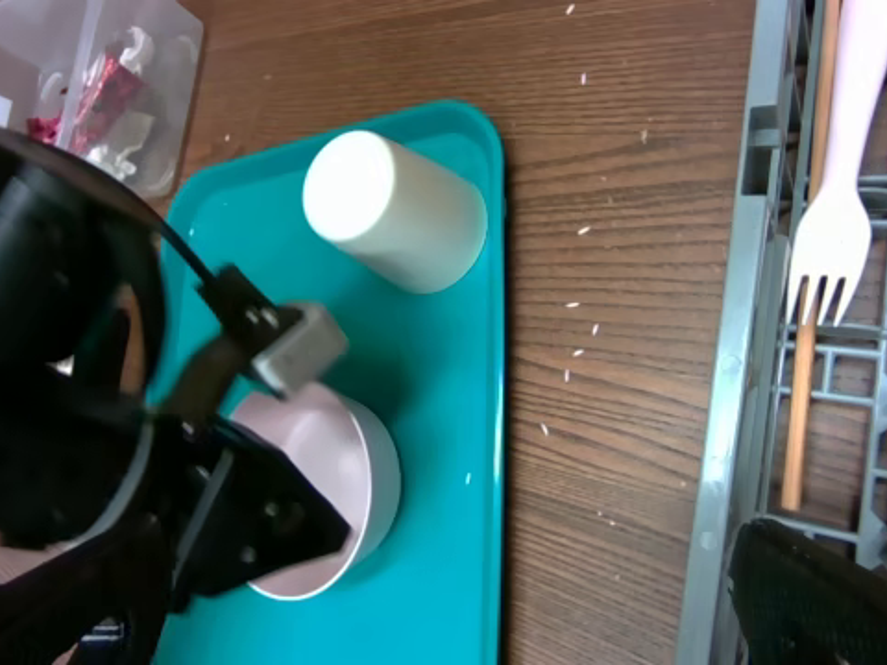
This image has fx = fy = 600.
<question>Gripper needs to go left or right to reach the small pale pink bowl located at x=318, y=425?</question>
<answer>left</answer>
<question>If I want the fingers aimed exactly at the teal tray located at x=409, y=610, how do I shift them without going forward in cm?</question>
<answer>2.4 left, then 20.8 down</answer>
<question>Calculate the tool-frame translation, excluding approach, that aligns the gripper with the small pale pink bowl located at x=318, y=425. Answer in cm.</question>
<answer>8.3 left, then 13.5 down</answer>
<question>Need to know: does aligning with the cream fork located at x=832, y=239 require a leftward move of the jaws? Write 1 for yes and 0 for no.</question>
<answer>0</answer>
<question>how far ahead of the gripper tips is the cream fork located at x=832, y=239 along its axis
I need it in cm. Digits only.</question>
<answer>14.8</answer>
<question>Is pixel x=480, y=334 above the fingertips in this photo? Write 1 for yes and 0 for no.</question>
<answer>1</answer>
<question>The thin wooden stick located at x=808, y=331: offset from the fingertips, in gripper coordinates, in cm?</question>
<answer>14.0 right, then 2.7 down, then 14.3 forward</answer>
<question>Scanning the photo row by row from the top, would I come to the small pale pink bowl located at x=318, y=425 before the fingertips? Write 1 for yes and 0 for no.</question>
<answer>1</answer>
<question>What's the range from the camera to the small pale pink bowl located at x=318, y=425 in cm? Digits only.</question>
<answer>36.8</answer>
